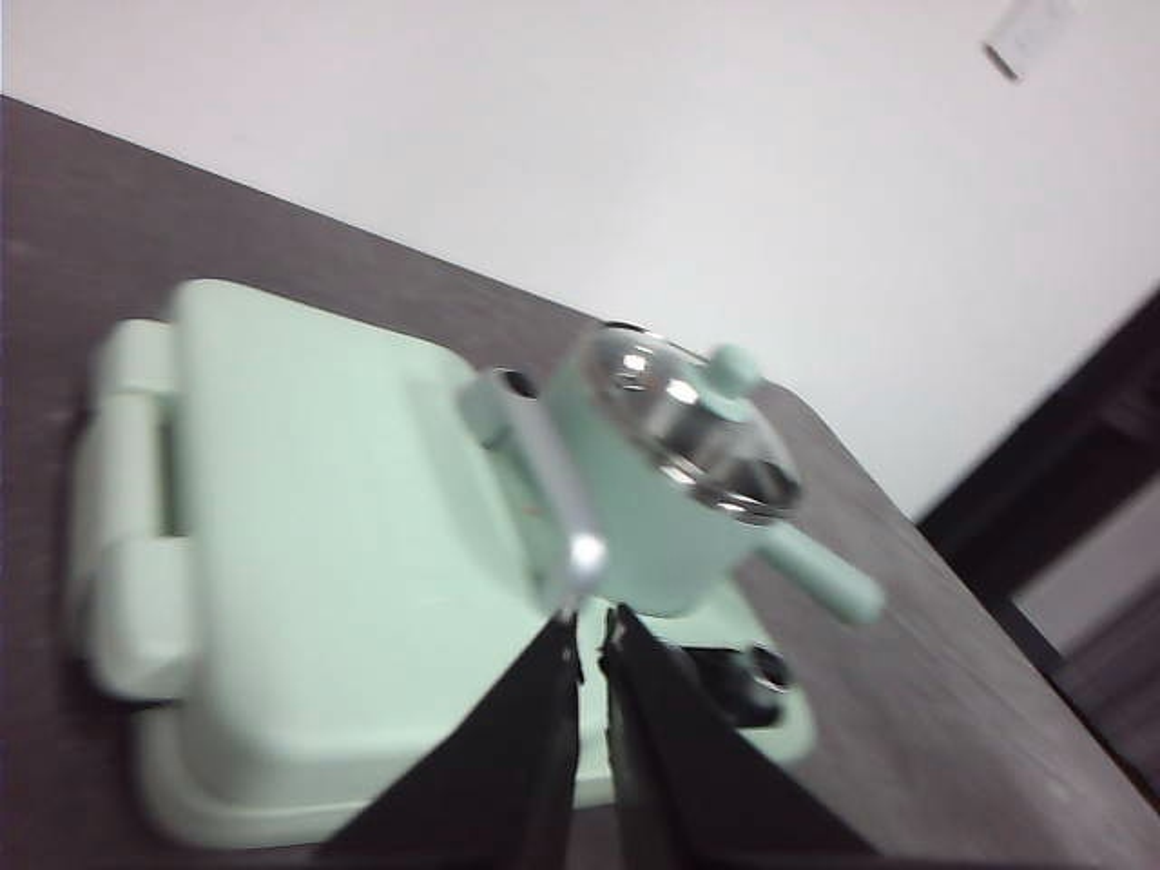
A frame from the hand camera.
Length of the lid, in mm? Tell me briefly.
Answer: Along its longest axis, the lid measures 154 mm.
